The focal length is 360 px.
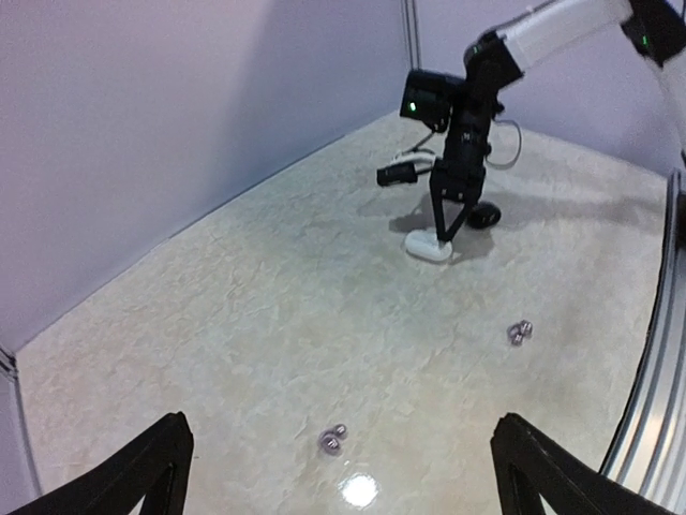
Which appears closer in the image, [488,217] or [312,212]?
[488,217]

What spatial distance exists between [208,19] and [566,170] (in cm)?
71.9

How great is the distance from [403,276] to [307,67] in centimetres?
50.9

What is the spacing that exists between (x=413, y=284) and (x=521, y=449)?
38.3 centimetres

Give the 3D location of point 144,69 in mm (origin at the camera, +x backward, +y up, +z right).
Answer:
(-482, 297, -317)

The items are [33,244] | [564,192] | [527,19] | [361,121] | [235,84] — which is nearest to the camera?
[527,19]

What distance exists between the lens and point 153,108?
523mm

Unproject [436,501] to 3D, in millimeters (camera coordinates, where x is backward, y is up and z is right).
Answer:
(-258, -215, 84)

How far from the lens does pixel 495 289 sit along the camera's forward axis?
42.8 cm

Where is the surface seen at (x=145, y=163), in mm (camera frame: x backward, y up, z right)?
(-551, 153, -332)

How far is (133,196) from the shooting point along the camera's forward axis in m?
0.558

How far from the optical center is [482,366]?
35.2 cm

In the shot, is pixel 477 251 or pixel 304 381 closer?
pixel 304 381

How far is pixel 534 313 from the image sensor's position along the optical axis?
38.9 cm

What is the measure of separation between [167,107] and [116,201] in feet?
0.592

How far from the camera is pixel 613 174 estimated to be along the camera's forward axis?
580mm

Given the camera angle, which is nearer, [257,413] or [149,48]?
[257,413]

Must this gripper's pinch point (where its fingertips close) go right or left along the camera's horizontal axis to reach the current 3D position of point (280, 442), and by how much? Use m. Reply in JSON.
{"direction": "left", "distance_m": 0.059}

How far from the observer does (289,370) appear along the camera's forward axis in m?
0.386

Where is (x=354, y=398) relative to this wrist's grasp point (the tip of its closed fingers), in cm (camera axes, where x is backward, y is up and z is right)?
(-25.8, -9.5, 1.4)

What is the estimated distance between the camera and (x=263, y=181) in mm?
740

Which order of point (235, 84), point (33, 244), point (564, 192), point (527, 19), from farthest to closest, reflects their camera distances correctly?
point (235, 84) → point (564, 192) → point (33, 244) → point (527, 19)

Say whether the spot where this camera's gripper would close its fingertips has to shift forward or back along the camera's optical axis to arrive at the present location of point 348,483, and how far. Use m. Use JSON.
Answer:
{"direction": "forward", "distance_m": 0.192}

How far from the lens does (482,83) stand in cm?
39.0

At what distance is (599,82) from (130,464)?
3.036ft

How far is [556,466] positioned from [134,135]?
25.41 inches

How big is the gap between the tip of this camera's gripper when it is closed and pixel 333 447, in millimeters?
256
